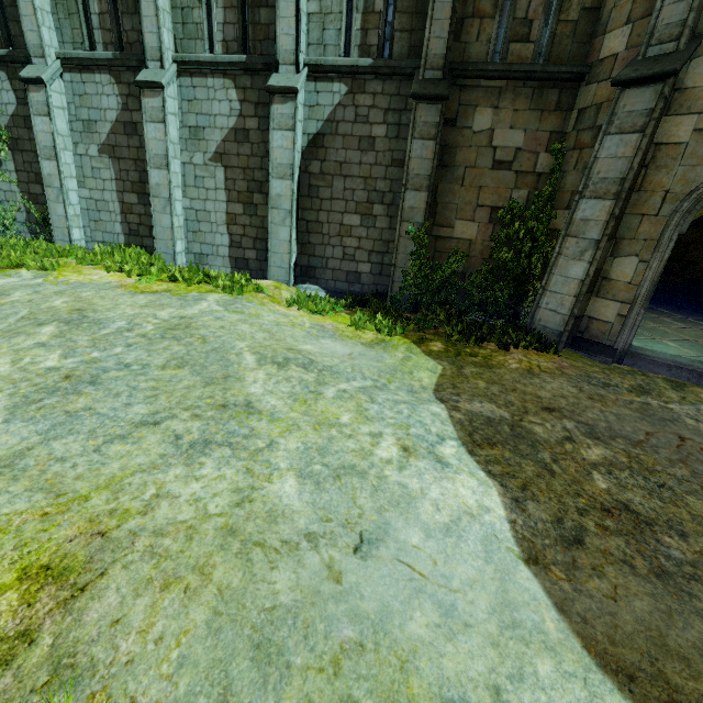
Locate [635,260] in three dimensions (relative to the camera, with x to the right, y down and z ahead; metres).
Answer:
(5.92, -1.89, 7.33)

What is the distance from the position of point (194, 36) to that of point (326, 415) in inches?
440

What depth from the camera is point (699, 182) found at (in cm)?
651

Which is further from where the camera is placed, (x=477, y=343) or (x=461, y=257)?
(x=461, y=257)

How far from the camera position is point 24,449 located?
3.18 meters

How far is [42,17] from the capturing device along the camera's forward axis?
31.4ft

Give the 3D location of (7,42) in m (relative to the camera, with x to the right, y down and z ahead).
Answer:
(-10.13, -9.09, 10.34)

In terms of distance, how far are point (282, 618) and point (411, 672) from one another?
0.82m

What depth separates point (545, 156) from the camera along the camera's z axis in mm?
8617

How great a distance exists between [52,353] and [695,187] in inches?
436

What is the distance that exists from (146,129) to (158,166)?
96 centimetres

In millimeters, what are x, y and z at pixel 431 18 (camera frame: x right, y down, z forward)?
(1782, -7462, 7867)

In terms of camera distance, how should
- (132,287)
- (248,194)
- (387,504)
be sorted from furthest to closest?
(248,194)
(132,287)
(387,504)

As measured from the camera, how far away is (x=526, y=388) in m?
6.05

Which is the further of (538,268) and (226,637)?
(538,268)

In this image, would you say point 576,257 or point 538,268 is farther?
point 538,268

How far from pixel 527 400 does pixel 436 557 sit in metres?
3.68

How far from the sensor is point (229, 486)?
298 centimetres

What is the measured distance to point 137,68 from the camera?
982cm

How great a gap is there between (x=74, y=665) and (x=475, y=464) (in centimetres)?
344

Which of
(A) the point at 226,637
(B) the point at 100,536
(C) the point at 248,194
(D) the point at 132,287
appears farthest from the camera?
(C) the point at 248,194

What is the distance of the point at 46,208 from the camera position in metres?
11.5

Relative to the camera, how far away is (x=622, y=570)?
292 cm
